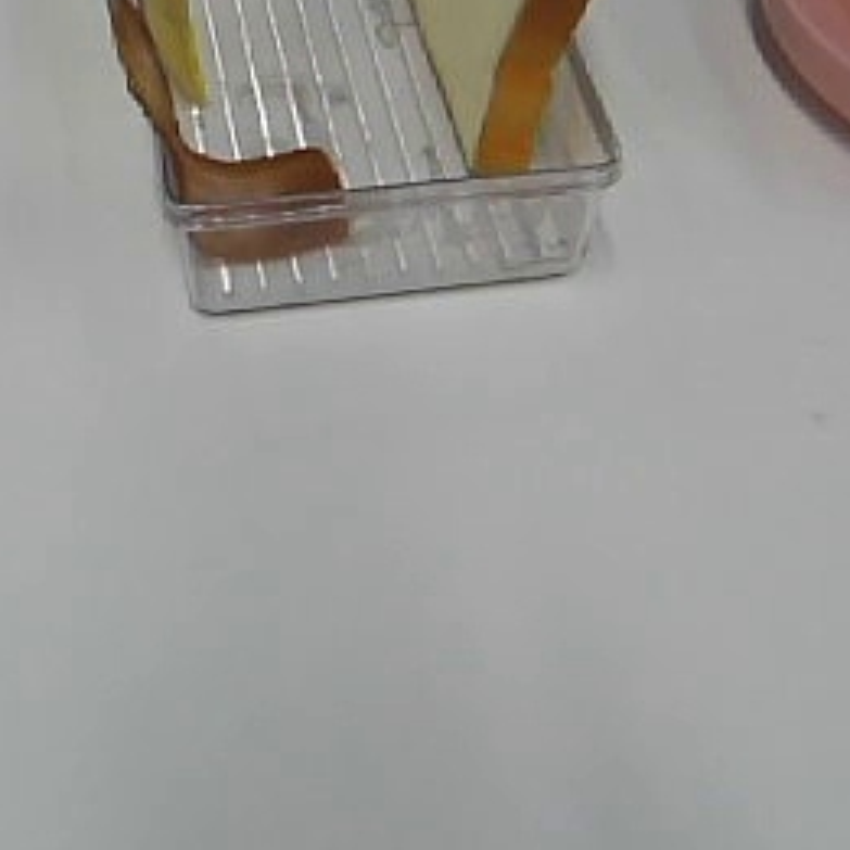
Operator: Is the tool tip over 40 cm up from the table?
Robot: No.
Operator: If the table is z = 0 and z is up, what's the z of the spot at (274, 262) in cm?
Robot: 1.8 cm.
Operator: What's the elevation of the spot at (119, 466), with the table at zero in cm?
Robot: 0.0 cm.
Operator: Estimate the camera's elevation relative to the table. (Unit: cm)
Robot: 36.1 cm.
